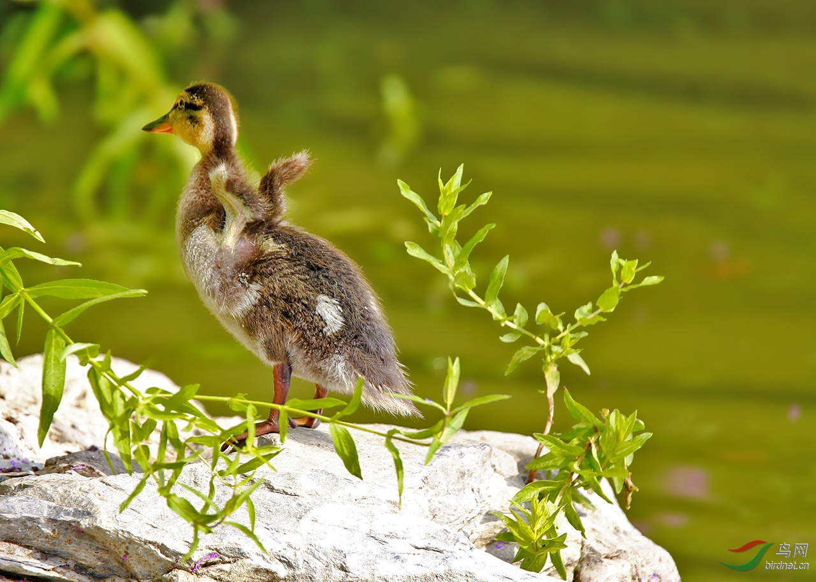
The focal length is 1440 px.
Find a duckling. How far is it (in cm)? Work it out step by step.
Pixel: (275, 270)
Opposite edges: (172, 108), (390, 412)
Size in the image = sqrt((390 - 172)^2 + (412 - 108)^2) = 374 px
Real size ≈ 20.6 cm
Distance from the camera = focal length * real size / size in the image = 1440 * 20.6 / 374 = 79.3 cm
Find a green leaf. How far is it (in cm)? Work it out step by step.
Pixel: (51, 381)
Opposite edges: (41, 446), (55, 330)
Size in the image = sqrt((55 - 41)^2 + (446 - 330)^2) = 117 px
Real size ≈ 5.4 cm
Distance from the camera = focal length * real size / size in the image = 1440 * 5.4 / 117 = 66.5 cm
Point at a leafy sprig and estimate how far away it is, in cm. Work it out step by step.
Pixel: (547, 345)
Opposite edges: (459, 169), (564, 576)
Size in the image = sqrt((564 - 459)^2 + (576 - 169)^2) = 420 px
Real size ≈ 21.8 cm
Distance from the camera = focal length * real size / size in the image = 1440 * 21.8 / 420 = 74.7 cm
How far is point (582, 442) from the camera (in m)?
0.751
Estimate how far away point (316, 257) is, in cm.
79.0
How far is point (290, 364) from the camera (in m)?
0.791
